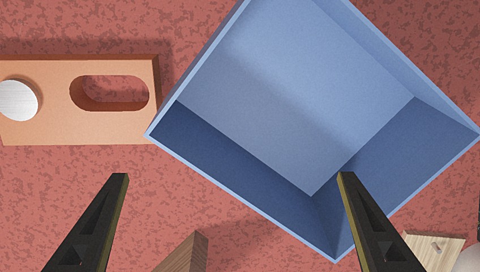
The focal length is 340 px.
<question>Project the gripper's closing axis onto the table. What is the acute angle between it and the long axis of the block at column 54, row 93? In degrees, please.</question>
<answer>0</answer>
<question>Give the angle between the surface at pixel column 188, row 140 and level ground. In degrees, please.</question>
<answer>90</answer>
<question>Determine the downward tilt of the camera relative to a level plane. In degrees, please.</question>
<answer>67</answer>
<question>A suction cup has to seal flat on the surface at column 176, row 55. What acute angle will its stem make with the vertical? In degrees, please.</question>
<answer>0</answer>
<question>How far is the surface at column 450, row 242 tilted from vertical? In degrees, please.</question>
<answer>90</answer>
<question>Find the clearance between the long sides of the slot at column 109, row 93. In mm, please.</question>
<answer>35</answer>
